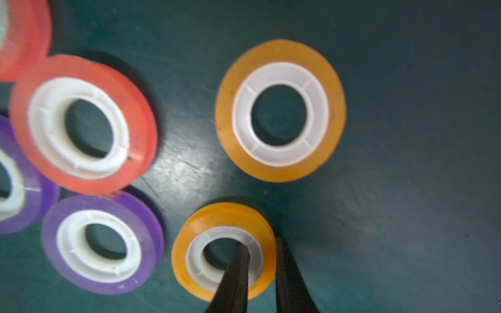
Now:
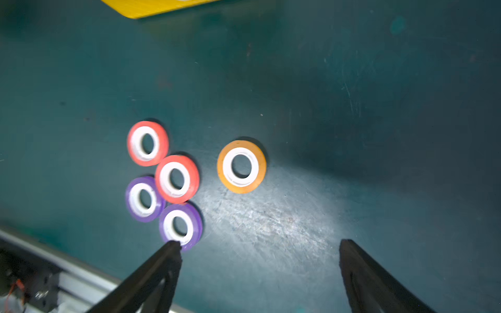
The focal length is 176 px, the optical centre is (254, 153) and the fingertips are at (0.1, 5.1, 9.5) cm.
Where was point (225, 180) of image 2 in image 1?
[233, 146]
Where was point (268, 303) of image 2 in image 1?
out of view
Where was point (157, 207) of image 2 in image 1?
[30, 198]
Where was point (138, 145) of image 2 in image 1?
out of view
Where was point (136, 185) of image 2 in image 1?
out of view
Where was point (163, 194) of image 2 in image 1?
[49, 168]
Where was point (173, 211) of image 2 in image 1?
[80, 213]
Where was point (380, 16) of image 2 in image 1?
out of view
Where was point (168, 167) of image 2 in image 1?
[54, 94]
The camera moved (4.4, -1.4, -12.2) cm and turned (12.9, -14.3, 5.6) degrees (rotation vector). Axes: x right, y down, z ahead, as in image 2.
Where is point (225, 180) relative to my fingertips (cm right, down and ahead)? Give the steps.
In image 1: (233, 146)
Lens distortion: small
Without the rotation = (233, 146) rotated by (-12.9, 14.3, -5.6) degrees = (279, 186)
Parallax in x = 279 − 225 = 54 px
Pixels from centre = 279 − 254 = 25 px
Depth = (focal length × move right − pixels from centre × move ahead) ÷ parallax = (176 × 4.4 − 25 × (-12.2)) ÷ 54 = (774.4 − (-305)) ÷ 54 = 1079.4 ÷ 54 = 20.0 cm
Right of the camera ≈ -3.3 cm
Down from the camera ≈ 2.9 cm
Offset = (right, down, depth) − fingertips = (-3.3, 2.9, 20.0) − (0.1, 5.1, 9.5) = (-3.4, -2.2, 10.5) cm
Between the fingers? no
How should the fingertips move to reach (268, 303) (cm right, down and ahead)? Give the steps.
In image 1: out of view, so can't triangulate
Depth by eye ≈ 20.0 cm
Right of the camera ≈ 1.6 cm
Down from the camera ≈ 16.0 cm
Offset = (right, down, depth) − fingertips = (1.6, 16.0, 20.0) − (0.1, 5.1, 9.5) = (1.5, 10.9, 10.5) cm
Between the fingers? no
